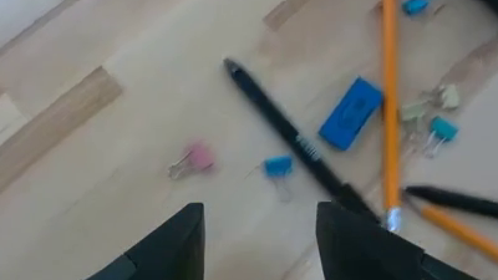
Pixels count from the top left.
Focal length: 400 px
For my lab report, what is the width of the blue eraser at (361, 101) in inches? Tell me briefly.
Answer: I'd say 0.8 inches.
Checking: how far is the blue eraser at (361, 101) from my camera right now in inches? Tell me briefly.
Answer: The camera is 9.8 inches from the blue eraser at (361, 101).
